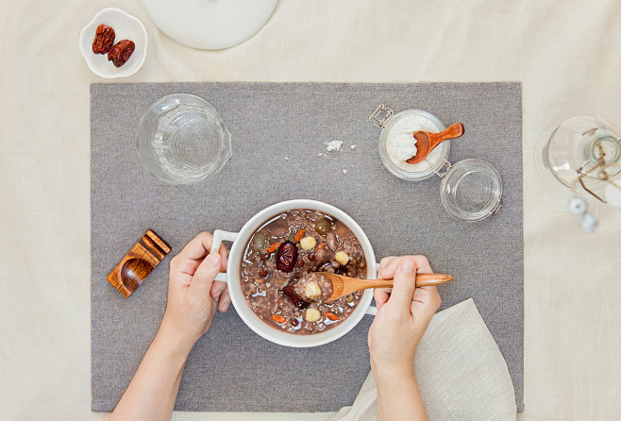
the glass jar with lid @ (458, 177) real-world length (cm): 16.4
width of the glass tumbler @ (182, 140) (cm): 9.2
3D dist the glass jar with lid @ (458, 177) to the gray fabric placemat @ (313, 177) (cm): 15.0
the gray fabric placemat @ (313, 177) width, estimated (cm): 45.5
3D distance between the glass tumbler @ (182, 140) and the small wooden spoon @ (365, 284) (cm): 24.2
